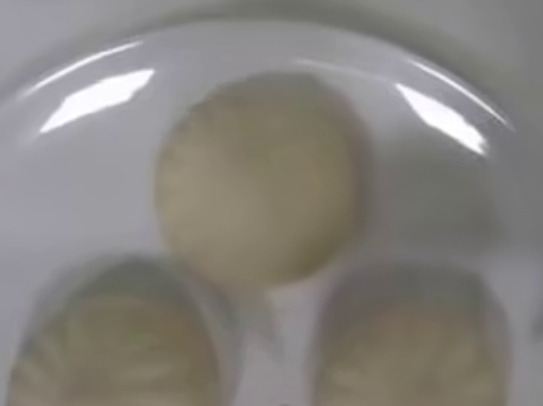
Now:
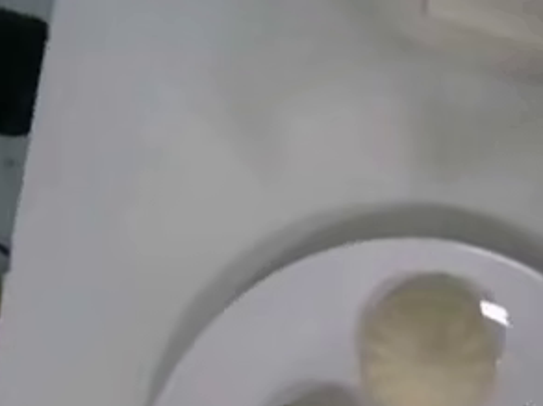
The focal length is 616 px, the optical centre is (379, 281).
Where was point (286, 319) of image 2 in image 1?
[46, 167]
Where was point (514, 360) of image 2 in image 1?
[391, 189]
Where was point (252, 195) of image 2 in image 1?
out of view
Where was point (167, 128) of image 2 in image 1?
out of view
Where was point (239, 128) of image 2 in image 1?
out of view
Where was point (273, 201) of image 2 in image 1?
[17, 11]
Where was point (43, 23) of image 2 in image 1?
out of view
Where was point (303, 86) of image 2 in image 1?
out of view
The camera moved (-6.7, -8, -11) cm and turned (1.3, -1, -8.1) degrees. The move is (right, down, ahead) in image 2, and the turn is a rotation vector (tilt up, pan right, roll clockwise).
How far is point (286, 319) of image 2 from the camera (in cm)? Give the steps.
In image 1: (46, 167)
Lens distortion: small
Corrected for the turn = (46, 167) rotated by (-1.3, 1, 8.1) degrees = (79, 138)
Shift in x = 79 - 286 = -207 px
Pixels from centre = 79 - 379 = -300 px
Depth = (focal length · move right - pixels from centre · move ahead) / shift = (616 · (-6.7) - (-300) · (-11)) / (-207) = (-4127.2 - 3300) / (-207) = -7427.2 / (-207) = 35.9 cm
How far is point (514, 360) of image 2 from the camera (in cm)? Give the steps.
In image 1: (391, 189)
Lens distortion: small
Corrected for the turn = (391, 189) rotated by (-1.3, 1, 8.1) degrees = (414, 206)
Shift in y = 206 - 360 = -154 px
Pixels from centre = 206 - 281 = -75 px
Depth = (focal length · move down - pixels from centre · move ahead) / shift = (616 · (-8) - (-75) · (-11)) / (-154) = (-4928 - 825) / (-154) = -5753 / (-154) = 37.4 cm
